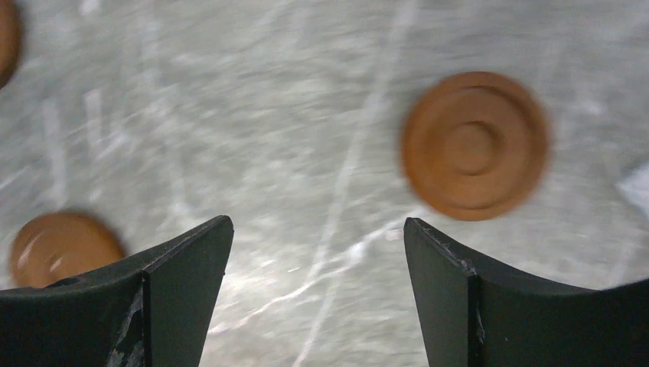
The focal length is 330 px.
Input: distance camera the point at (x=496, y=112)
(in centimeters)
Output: ~23.9 centimeters
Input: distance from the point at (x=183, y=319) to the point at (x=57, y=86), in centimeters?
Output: ~28.5 centimeters
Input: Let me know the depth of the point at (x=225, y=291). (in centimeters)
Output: ~28.8 centimeters
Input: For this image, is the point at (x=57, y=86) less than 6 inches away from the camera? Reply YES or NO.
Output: NO
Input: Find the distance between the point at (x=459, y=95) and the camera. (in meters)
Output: ~0.240 meters
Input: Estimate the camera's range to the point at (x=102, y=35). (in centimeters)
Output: ~26.9 centimeters
